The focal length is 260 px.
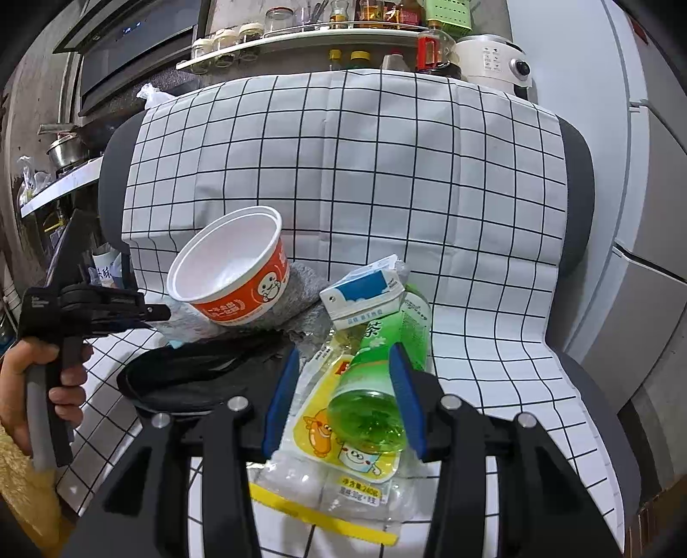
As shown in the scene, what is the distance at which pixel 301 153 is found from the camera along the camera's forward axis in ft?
0.92

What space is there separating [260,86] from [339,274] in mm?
284

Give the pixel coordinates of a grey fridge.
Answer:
(652, 236)

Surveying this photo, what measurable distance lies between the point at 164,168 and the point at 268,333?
294 millimetres

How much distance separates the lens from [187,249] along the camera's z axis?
0.928 ft

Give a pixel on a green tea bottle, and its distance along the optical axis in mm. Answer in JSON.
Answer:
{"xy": [378, 386], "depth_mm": 148}

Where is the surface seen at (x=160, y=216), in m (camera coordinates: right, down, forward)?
(-0.269, -0.107, 0.309)

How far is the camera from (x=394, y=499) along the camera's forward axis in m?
0.14

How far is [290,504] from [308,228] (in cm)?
28.5

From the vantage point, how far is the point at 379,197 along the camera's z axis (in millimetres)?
297

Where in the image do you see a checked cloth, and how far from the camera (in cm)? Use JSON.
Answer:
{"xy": [369, 171], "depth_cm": 28.5}

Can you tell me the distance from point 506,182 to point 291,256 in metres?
0.29

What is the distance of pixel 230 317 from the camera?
0.24 m

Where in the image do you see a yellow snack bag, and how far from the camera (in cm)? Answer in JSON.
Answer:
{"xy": [328, 459], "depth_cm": 14.8}

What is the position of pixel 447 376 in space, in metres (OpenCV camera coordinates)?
(0.111, 0.094, 0.258)

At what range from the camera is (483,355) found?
0.936 feet

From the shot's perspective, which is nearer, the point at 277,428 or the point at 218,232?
the point at 277,428

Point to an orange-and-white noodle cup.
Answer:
(232, 270)

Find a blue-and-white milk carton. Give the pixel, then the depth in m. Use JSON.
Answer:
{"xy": [365, 295], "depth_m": 0.229}

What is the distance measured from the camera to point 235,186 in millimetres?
294

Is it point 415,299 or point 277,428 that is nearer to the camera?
point 277,428

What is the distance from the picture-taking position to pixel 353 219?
30.9 cm
